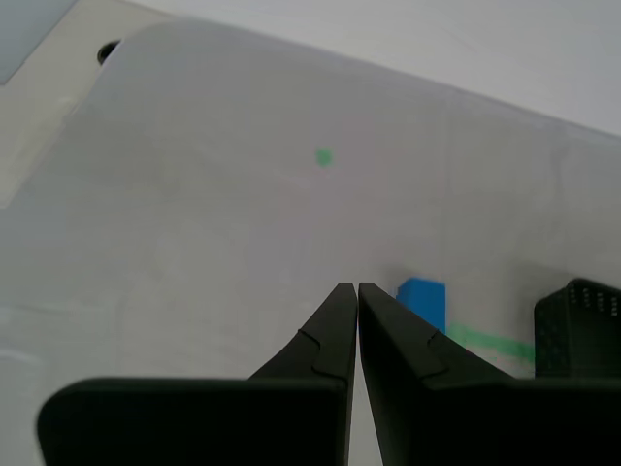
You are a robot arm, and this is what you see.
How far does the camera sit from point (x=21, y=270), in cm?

37.6 cm

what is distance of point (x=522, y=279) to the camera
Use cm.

47.3 cm

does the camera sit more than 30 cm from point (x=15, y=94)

Yes

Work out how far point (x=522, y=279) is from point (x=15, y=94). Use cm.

66.9 cm

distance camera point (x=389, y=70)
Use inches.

23.6 in

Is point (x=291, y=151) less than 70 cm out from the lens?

Yes

